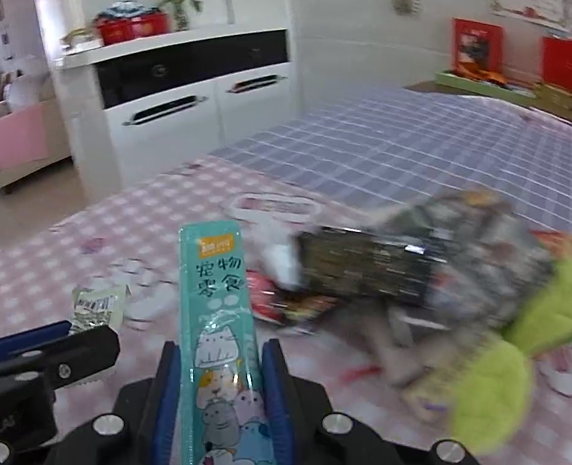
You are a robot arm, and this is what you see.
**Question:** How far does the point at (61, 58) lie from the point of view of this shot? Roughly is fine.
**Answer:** Looks like 99 centimeters.

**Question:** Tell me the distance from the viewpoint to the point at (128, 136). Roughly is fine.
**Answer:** 108 centimeters, roughly.

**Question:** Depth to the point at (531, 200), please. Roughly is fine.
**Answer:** Estimated at 38 centimeters.

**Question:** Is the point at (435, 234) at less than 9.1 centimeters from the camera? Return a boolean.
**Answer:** false

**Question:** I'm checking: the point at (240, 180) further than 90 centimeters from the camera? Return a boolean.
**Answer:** false

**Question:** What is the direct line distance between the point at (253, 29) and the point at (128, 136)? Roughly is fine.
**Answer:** approx 68 centimeters

